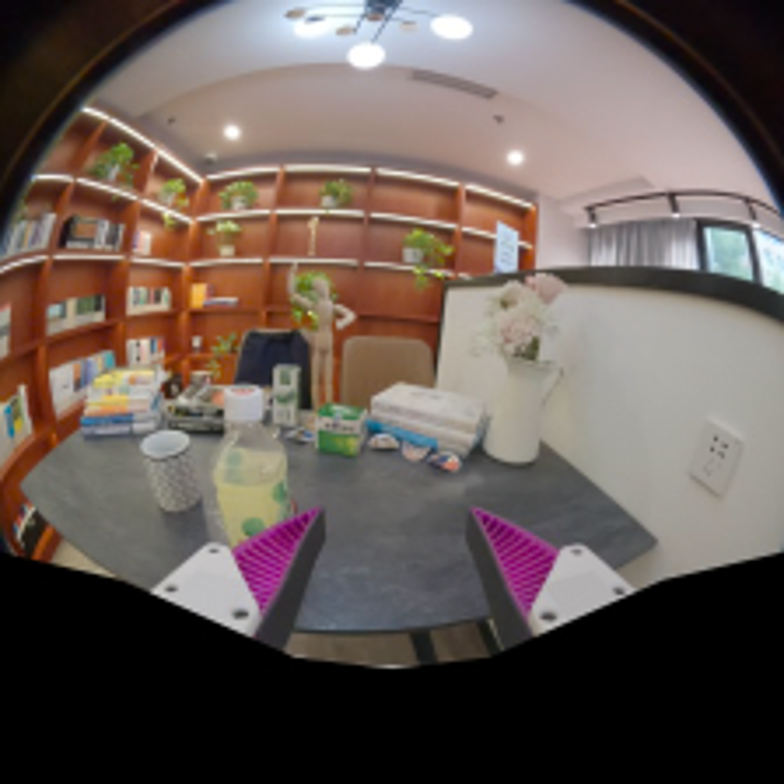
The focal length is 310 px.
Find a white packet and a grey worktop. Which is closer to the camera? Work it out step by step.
White packet: pixel (428, 418), depth ≈ 62.4 cm
Grey worktop: pixel (393, 533), depth ≈ 37.3 cm
Depths: 37.3 < 62.4
Closer to the camera: grey worktop
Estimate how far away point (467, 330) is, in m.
1.25
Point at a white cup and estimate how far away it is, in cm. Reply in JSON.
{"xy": [169, 467], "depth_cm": 30.7}
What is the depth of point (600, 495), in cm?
45.5
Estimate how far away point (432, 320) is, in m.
2.65
